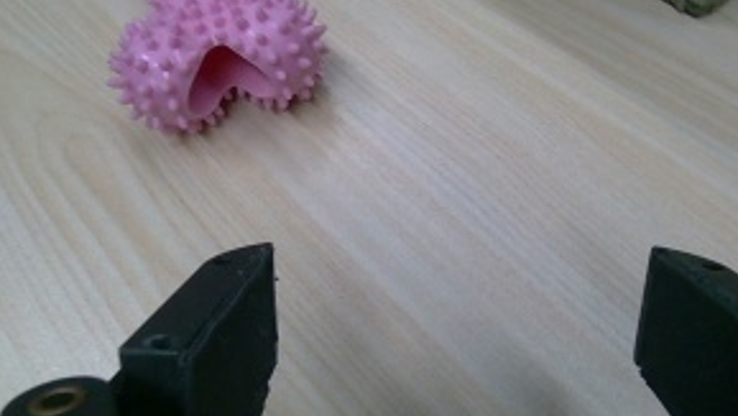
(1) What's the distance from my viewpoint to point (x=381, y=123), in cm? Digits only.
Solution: 16.6
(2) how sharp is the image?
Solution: a bit soft and grainy
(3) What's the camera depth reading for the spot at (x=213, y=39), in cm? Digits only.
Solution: 15.0
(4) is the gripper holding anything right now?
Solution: no, it's empty
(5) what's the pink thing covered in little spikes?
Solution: looks like a rubber pet chew toy
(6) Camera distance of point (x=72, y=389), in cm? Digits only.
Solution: 6.3
